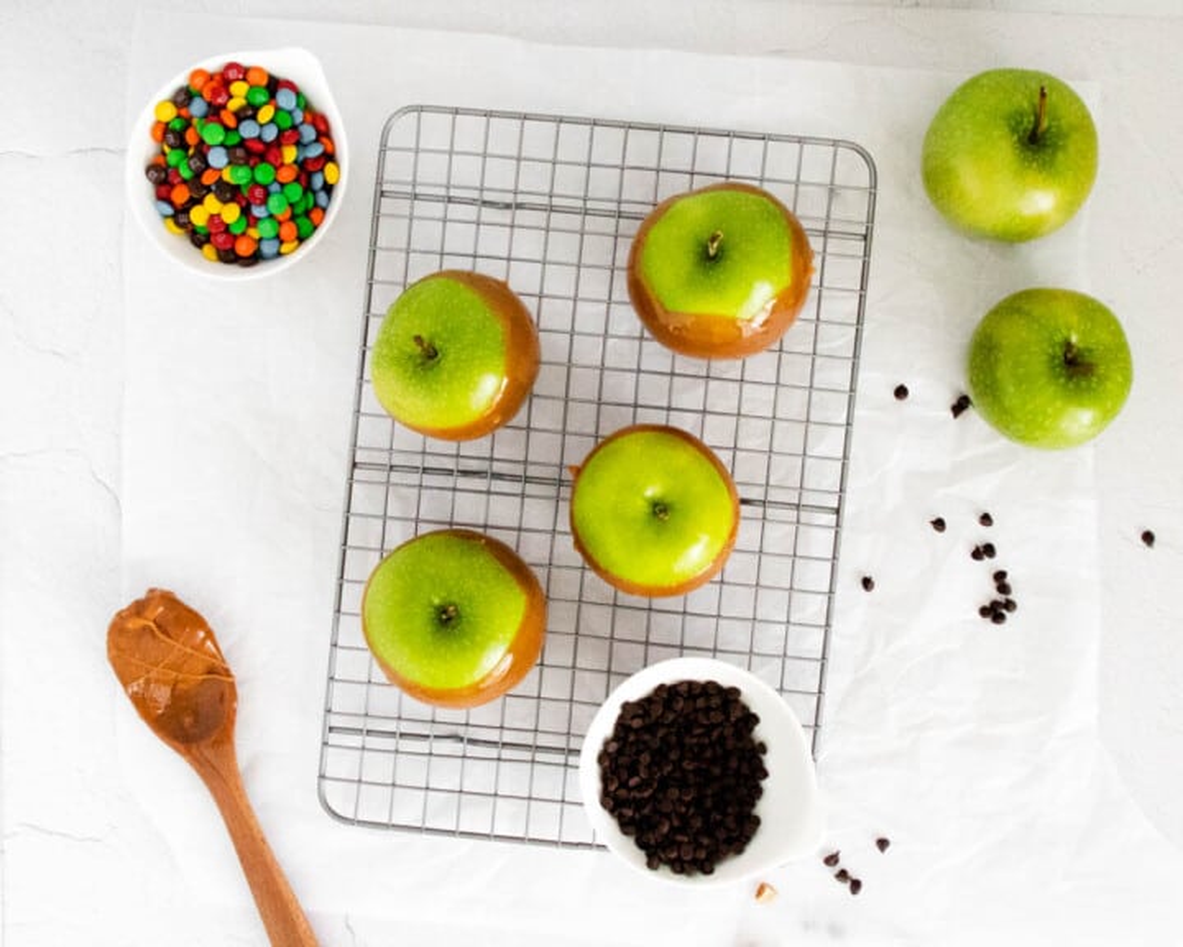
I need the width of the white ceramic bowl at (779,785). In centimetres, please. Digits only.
10.9
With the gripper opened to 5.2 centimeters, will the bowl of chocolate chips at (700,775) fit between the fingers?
No
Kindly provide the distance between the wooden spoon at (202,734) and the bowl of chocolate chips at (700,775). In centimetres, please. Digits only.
23.9
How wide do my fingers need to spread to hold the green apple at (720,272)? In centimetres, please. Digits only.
7.7
